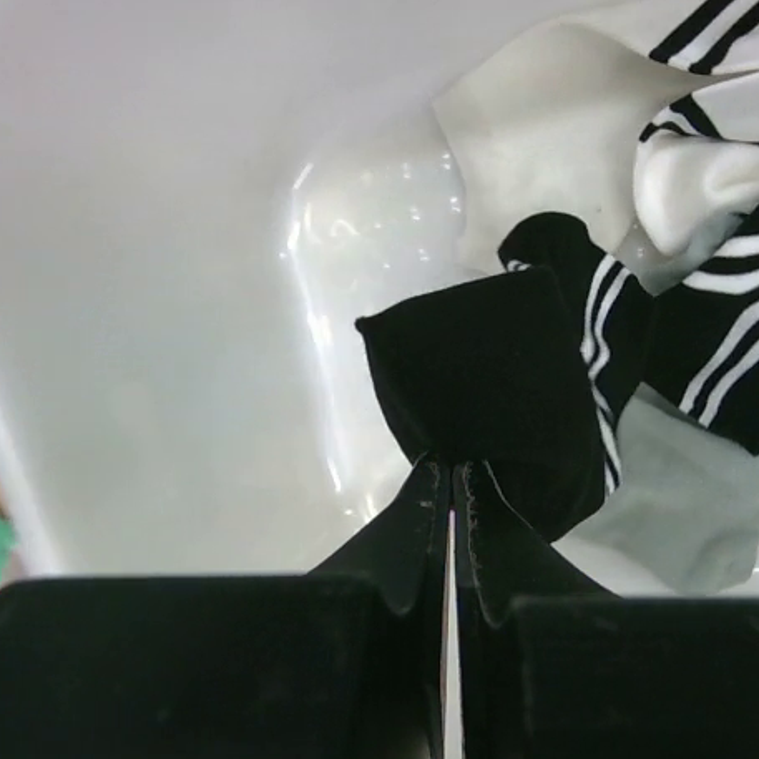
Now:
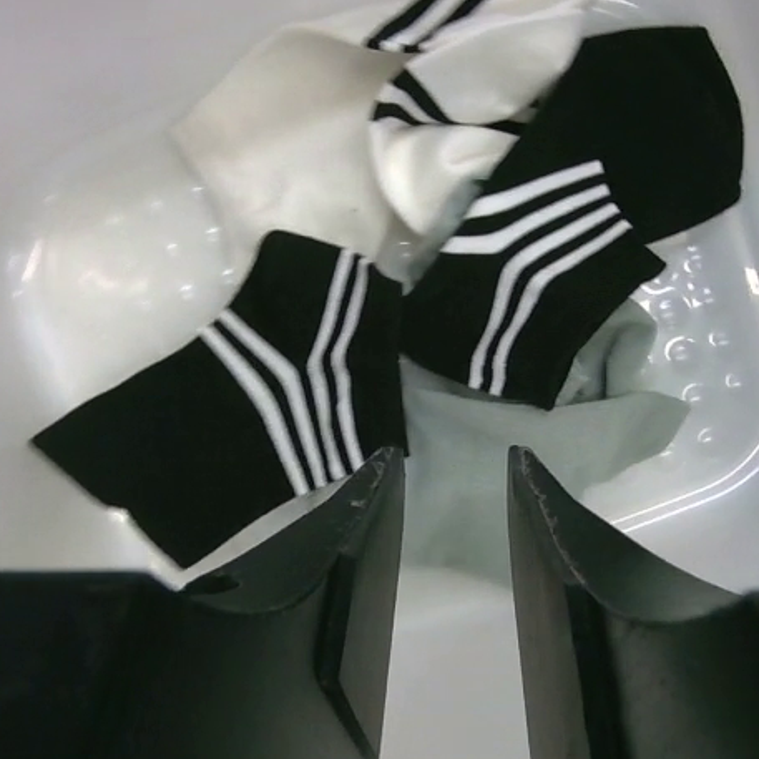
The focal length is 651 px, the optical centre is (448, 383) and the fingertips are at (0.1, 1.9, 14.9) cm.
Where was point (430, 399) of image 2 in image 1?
[635, 407]
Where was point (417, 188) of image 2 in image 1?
[671, 209]
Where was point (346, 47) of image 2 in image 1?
[624, 49]
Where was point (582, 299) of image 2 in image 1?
out of view
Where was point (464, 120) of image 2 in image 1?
[740, 138]
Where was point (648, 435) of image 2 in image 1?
out of view
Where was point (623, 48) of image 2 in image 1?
out of view
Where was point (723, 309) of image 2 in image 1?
out of view
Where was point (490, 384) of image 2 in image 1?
[701, 413]
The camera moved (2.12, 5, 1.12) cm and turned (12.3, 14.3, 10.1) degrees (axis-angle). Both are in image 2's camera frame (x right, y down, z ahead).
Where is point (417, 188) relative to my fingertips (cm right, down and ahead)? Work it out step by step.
Match in image 1: (671, 209)
Lens distortion: small
With the camera's turn undone = (671, 209) rotated by (-12.3, -14.3, -10.1) degrees = (477, 338)
Shift in y = 338 - 188 = 150 px
Pixels from centre = 338 - 383 = -45 px
Depth = (focal length * move down - pixels from centre * move ahead) / shift = (651 * 5 - (-45) * 1.12) / 150 = (3255 - (-50.4)) / 150 = 3305.4 / 150 = 22.0 cm
Right of the camera = (x - centre x) * depth / focal length = (417 - 448) * 22.0 / 651 = -1.0 cm
Down from the camera = (y - centre y) * depth / focal length = (188 - 383) * 22.0 / 651 = -6.6 cm
Offset = (right, down, depth) - fingertips = (-1.0, -6.6, 22.0) - (0.1, 1.9, 14.9) = (-1.1, -8.5, 7.1) cm
Between the fingers? no
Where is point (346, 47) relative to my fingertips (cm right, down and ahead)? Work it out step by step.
Match in image 1: (624, 49)
Lens distortion: small
With the camera's turn undone = (624, 49) rotated by (-12.3, -14.3, -10.1) degrees = (408, 207)
Shift in y = 207 - 47 = 160 px
Pixels from centre = 207 - 383 = -176 px
Depth = (focal length * move down - pixels from centre * move ahead) / shift = (651 * 5 - (-176) * 1.12) / 160 = (3255 - (-197.12)) / 160 = 3452.12 / 160 = 21.6 cm
Right of the camera: about -3.4 cm
Down from the camera: about -11.3 cm
Offset = (right, down, depth) - fingertips = (-3.4, -11.3, 21.6) - (0.1, 1.9, 14.9) = (-3.5, -13.2, 6.7) cm
Between the fingers? no
